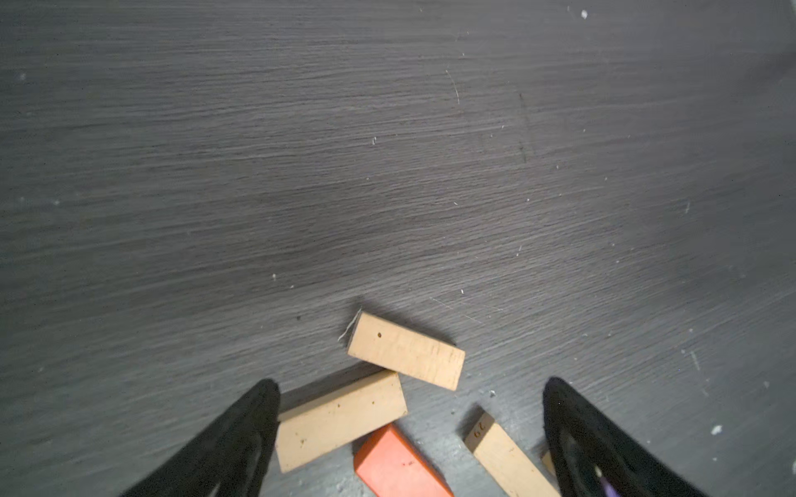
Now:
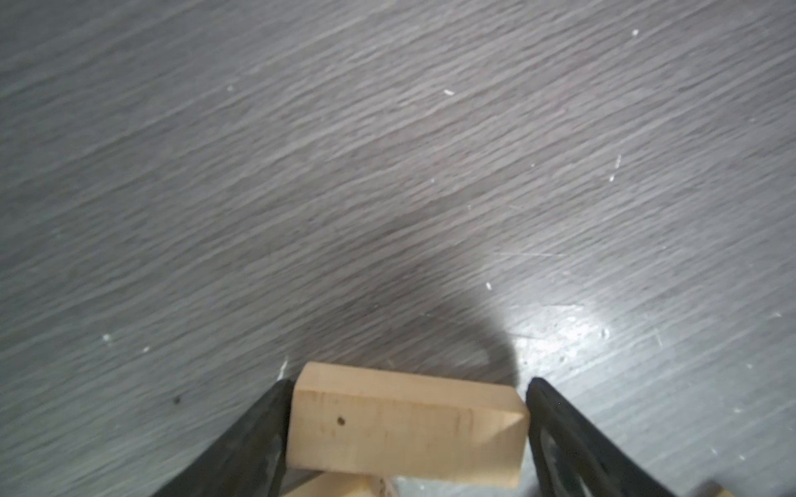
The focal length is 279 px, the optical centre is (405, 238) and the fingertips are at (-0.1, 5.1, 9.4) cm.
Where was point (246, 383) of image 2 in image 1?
[337, 316]
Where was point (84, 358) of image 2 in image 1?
[258, 284]
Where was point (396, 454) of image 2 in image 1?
[401, 358]
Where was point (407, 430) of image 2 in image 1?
[408, 347]
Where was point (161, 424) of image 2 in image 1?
[285, 331]
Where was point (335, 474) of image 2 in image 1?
[376, 368]
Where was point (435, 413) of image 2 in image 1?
[423, 341]
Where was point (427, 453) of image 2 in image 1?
[415, 361]
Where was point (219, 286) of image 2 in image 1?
[339, 262]
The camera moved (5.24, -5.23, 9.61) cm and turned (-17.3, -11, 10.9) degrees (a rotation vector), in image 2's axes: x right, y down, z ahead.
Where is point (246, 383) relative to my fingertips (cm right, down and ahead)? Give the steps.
In image 1: (337, 316)
Lens distortion: small
With the camera's turn undone = (337, 316) rotated by (17.3, 11, -10.9) degrees = (401, 235)
Shift in x = 401 - 246 = 155 px
Pixels from centre = 401 - 405 = -4 px
Depth = (focal length * move right - pixels from centre * move ahead) / shift = (279 * 5.24 - (-4) * 9.61) / 155 = (1461.96 - (-38.44)) / 155 = 1500.4 / 155 = 9.7 cm
Right of the camera: about -5.6 cm
Down from the camera: about 4.7 cm
Offset = (right, down, depth) - fingertips = (-5.6, 4.7, 9.7) - (-0.1, 5.1, 9.4) = (-5.5, -0.4, 0.3) cm
Would closing now pinch that exact spot? no
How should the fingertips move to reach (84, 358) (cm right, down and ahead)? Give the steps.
In image 1: (258, 284)
Lens distortion: small
With the camera's turn undone = (258, 284) rotated by (17.3, 11, -10.9) degrees = (325, 219)
Shift in x = 325 - 84 = 241 px
Pixels from centre = 325 - 405 = -80 px
Depth = (focal length * move right - pixels from centre * move ahead) / shift = (279 * 5.24 - (-80) * 9.61) / 241 = (1461.96 - (-768.8)) / 241 = 2230.76 / 241 = 9.3 cm
Right of the camera: about -10.8 cm
Down from the camera: about 3.7 cm
Offset = (right, down, depth) - fingertips = (-10.8, 3.7, 9.3) - (-0.1, 5.1, 9.4) = (-10.7, -1.4, -0.1) cm
Would closing now pinch that exact spot? no
